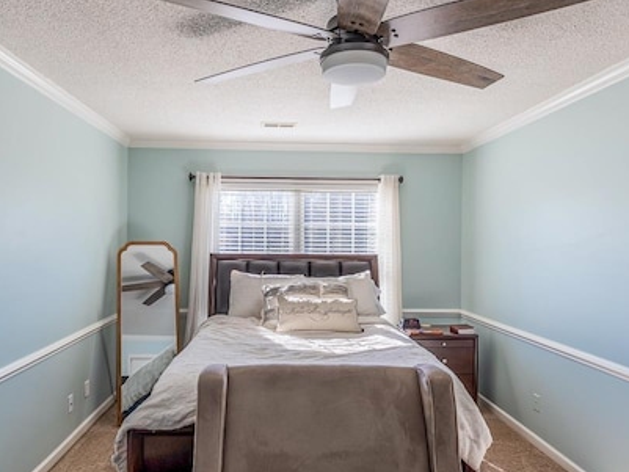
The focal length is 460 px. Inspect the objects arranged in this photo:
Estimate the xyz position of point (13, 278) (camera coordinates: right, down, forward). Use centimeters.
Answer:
(-165, 23, 243)

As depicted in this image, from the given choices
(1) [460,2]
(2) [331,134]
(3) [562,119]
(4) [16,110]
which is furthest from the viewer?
(2) [331,134]

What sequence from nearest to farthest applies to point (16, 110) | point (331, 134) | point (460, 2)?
point (460, 2), point (16, 110), point (331, 134)

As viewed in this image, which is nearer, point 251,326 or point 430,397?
point 430,397

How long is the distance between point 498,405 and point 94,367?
3.34 m

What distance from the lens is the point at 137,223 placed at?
4375mm

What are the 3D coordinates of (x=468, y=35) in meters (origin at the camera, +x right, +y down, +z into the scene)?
(0.73, -0.95, 2.22)

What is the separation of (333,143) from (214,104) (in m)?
1.52

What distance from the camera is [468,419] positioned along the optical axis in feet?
7.03

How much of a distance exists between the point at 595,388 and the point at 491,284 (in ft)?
4.70

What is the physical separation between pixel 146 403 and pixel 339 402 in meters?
0.98

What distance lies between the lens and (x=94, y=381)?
11.7ft

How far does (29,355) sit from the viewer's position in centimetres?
256

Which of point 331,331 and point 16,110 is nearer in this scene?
point 16,110

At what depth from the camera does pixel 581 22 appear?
211 centimetres

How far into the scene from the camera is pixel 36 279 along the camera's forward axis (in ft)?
8.78

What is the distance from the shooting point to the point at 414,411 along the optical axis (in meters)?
1.65

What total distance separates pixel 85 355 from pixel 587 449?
135 inches

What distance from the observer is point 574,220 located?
116 inches

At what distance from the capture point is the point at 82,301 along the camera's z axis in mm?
3344

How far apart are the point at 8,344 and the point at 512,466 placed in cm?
309

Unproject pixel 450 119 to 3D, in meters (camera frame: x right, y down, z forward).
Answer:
(1.08, -0.92, 3.71)
